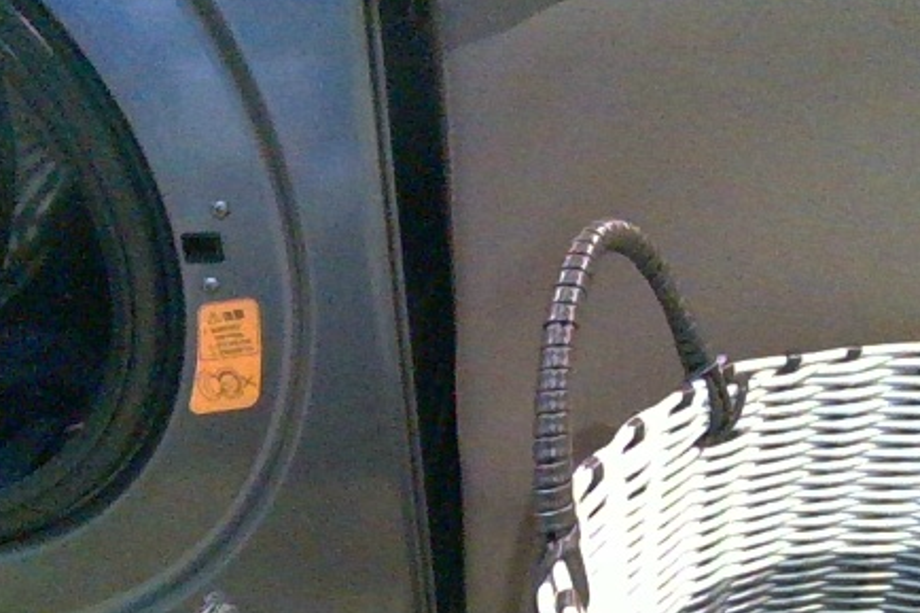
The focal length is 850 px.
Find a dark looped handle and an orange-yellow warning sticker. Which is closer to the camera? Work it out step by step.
Dark looped handle: pixel (556, 382), depth ≈ 24.4 cm
Orange-yellow warning sticker: pixel (225, 357), depth ≈ 42.7 cm
Compare the depths: 24.4 < 42.7
Answer: dark looped handle
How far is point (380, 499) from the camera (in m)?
0.467
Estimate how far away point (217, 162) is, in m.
0.376
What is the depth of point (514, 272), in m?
0.422
